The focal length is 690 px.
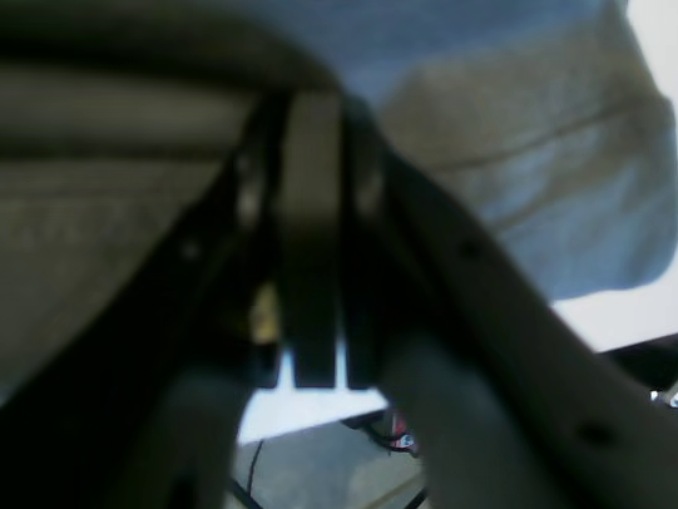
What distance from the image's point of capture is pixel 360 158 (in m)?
0.09

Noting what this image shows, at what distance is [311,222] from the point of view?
88 mm

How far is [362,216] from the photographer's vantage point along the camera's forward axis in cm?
8.6

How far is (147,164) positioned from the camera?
0.347 feet

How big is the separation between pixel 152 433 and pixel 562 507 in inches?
1.35

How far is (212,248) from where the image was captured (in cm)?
8.1

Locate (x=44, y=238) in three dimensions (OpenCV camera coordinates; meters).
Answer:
(-0.045, -0.003, 0.103)

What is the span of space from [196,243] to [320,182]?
19 millimetres

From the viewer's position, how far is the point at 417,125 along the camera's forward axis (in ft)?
0.43

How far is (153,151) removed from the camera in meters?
0.10

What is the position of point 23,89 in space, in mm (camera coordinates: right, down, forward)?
(-45, -24, 95)

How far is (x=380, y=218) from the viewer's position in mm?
86

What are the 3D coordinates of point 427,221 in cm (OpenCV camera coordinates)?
(1.1, -0.4, 8.3)

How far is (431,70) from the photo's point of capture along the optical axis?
12.9cm
